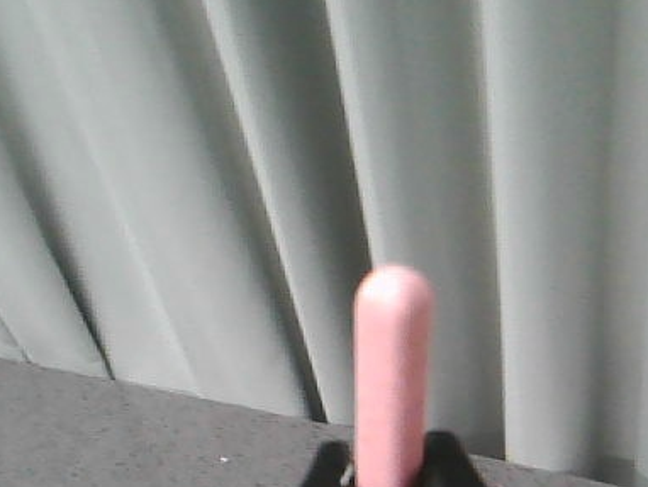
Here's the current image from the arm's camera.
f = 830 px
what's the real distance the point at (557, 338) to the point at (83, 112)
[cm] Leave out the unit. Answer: 35.2
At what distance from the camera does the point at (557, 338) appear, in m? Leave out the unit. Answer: 0.527
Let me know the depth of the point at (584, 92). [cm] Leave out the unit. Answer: 45.3
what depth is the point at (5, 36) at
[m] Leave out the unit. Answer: 0.615
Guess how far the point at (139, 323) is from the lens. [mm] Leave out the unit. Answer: 708
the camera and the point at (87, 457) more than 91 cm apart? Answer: no
